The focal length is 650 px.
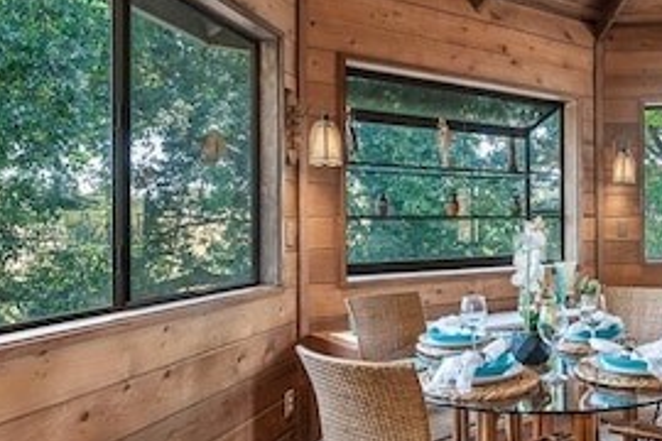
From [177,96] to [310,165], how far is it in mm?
867

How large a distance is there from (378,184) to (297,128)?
69 centimetres

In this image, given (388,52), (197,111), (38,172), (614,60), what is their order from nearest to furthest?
(38,172)
(197,111)
(388,52)
(614,60)

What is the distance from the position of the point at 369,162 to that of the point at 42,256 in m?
2.01

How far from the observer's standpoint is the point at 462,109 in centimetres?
418

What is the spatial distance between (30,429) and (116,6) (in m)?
1.42

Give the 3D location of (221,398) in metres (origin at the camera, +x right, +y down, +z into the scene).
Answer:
(-0.40, 0.73, 2.87)

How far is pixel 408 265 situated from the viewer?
156 inches

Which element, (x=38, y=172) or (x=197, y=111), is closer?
(x=38, y=172)

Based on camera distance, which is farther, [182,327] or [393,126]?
[393,126]

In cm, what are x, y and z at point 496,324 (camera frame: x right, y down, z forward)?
(83, 52, 310)

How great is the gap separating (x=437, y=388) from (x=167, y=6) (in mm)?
1872

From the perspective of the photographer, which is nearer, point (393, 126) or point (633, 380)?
point (633, 380)

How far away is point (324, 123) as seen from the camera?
11.3 ft

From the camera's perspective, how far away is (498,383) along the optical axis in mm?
1862

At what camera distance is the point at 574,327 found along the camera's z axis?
7.79ft

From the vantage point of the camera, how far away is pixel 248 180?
334 centimetres

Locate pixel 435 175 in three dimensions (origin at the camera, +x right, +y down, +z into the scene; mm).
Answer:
(688, -287, 4080)

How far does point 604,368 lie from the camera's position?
74.1 inches

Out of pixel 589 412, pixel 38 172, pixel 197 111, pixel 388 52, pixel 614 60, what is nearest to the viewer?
pixel 589 412

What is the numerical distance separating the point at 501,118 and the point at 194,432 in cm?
276

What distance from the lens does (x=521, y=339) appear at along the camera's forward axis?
2223 mm

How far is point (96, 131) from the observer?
2.45 metres
